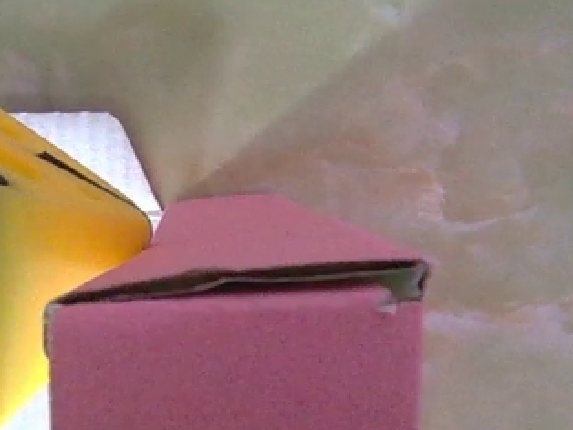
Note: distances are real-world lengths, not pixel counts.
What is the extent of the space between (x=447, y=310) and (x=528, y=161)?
1.60 inches

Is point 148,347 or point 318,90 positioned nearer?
point 148,347

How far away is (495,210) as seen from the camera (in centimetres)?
17.8

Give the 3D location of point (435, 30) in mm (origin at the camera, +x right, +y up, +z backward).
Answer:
(35, 44, -175)

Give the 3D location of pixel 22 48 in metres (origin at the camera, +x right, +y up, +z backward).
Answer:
(-0.068, 0.043, -0.179)

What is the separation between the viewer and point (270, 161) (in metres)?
0.179

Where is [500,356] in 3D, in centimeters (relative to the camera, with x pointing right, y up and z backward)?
(5.3, -3.5, -18.0)

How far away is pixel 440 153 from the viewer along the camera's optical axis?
17.7 cm

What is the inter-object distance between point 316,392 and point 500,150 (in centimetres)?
13.5

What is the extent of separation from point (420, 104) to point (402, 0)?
0.025 meters

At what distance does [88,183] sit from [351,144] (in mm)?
86

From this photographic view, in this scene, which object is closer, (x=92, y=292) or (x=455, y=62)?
(x=92, y=292)

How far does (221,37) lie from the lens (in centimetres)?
17.7

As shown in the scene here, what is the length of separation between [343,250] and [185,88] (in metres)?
0.123

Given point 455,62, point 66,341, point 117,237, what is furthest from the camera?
point 455,62

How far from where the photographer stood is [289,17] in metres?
0.176

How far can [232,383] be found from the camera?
5.3 cm

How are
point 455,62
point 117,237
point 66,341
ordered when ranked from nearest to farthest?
point 66,341 < point 117,237 < point 455,62

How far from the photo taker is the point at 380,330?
0.054 meters

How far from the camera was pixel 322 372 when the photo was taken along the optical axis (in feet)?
0.177

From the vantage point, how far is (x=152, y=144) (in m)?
0.180

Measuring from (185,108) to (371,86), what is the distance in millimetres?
46

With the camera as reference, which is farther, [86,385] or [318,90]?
[318,90]
